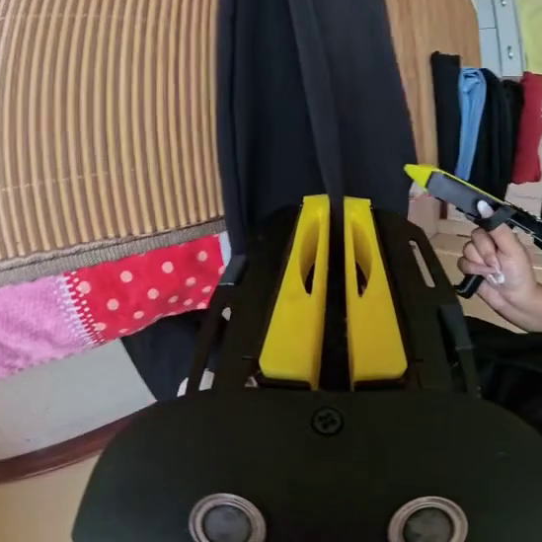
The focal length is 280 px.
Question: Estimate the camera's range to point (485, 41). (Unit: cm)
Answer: I'd say 110.5 cm.

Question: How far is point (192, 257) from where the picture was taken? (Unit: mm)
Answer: Roughly 234 mm from the viewpoint.

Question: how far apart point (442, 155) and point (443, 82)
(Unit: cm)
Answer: The distance is about 17.3 cm.

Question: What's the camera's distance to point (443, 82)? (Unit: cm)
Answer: It's about 42.8 cm away.

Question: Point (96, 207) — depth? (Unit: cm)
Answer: I'd estimate 17.7 cm.

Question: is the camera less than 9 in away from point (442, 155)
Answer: no

